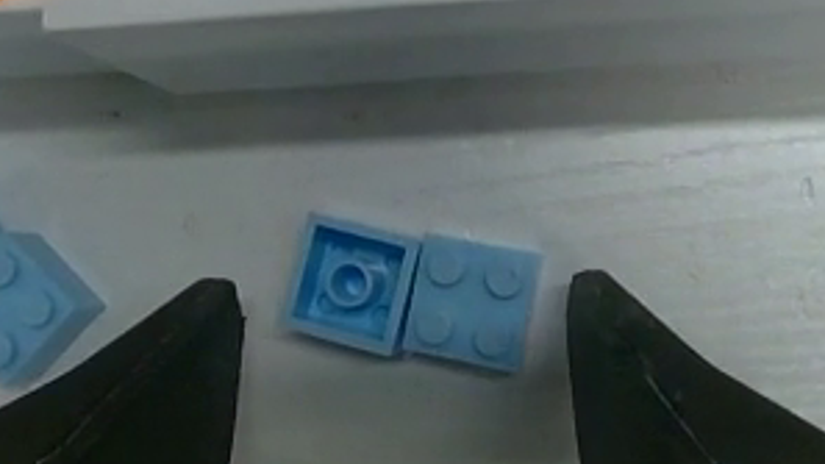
Edge to edge, the light blue lego near (470, 315) spans 0.016 meters.
From where the picture was taken, the small blue lego near (12, 304) is about 0.155 meters away.
From the small blue lego near (12, 304) to the light blue lego near (470, 315) it is 0.065 meters.
